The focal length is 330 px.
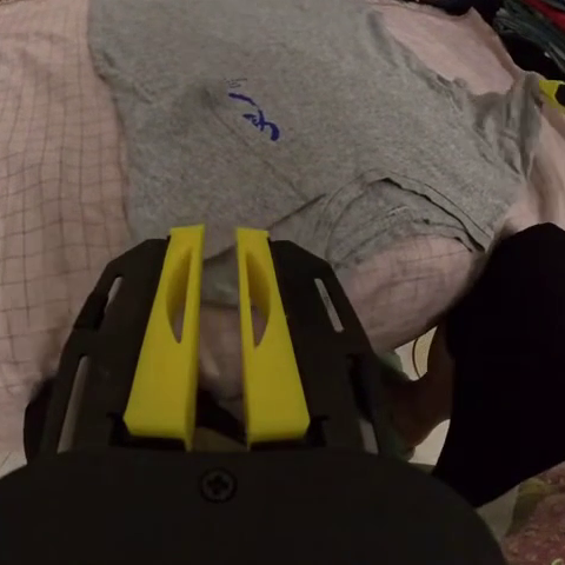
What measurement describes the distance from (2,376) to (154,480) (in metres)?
0.252

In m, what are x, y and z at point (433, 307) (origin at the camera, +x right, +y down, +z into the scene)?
(0.186, 0.034, 0.391)

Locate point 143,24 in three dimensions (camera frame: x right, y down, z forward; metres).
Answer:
(-0.186, -0.364, 0.345)

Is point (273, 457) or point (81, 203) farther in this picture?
point (81, 203)

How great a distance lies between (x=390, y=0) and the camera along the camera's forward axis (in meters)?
0.643

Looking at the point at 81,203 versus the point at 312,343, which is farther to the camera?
the point at 81,203

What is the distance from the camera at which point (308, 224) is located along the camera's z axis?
0.977 ft

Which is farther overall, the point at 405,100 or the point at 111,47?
the point at 405,100

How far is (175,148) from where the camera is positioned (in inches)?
11.05

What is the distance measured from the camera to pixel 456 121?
0.441 metres

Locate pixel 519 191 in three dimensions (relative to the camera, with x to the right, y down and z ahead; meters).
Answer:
(0.384, -0.126, 0.448)

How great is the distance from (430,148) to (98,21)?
1.643ft

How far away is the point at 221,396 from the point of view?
10.91 inches

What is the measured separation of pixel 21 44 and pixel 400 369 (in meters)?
1.115

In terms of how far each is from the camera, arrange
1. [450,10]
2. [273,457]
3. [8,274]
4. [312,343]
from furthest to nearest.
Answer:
[450,10]
[8,274]
[312,343]
[273,457]

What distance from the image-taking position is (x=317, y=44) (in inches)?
16.71

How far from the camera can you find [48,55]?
282mm

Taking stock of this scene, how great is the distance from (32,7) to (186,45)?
32.9cm

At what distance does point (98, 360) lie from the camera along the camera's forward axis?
71 millimetres

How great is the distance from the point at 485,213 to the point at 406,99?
0.647 feet

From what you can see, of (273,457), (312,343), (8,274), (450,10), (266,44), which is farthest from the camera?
(450,10)

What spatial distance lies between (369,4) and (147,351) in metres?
0.861

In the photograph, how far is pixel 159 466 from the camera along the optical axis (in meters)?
0.052
